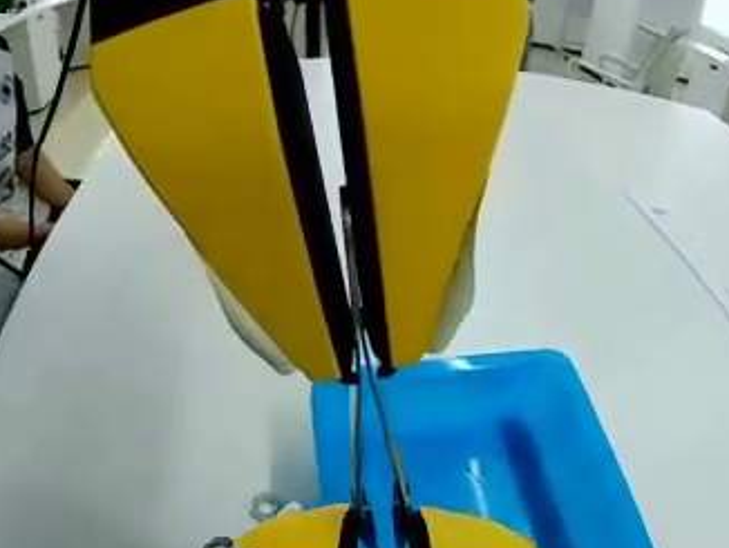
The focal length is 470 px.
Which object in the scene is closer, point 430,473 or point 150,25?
point 150,25

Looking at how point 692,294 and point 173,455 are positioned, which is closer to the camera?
point 173,455

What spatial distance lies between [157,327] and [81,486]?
114mm

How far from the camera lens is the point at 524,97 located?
2.231 feet

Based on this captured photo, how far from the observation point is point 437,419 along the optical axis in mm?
223

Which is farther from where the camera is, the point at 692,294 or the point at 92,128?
the point at 92,128

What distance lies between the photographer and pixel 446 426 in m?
0.23

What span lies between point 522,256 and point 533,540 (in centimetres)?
22.4

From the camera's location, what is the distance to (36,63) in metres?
2.46

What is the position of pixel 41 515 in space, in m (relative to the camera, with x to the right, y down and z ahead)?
(-0.164, 0.117, 0.174)

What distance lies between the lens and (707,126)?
76.8 centimetres

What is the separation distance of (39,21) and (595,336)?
12.095 feet

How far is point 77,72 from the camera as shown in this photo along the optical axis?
3356 millimetres

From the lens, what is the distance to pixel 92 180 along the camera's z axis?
1.374 feet

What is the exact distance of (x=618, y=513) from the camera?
0.498 feet

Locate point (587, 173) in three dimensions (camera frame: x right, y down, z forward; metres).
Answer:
(0.249, -0.116, 0.485)

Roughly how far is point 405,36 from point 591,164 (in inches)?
21.39
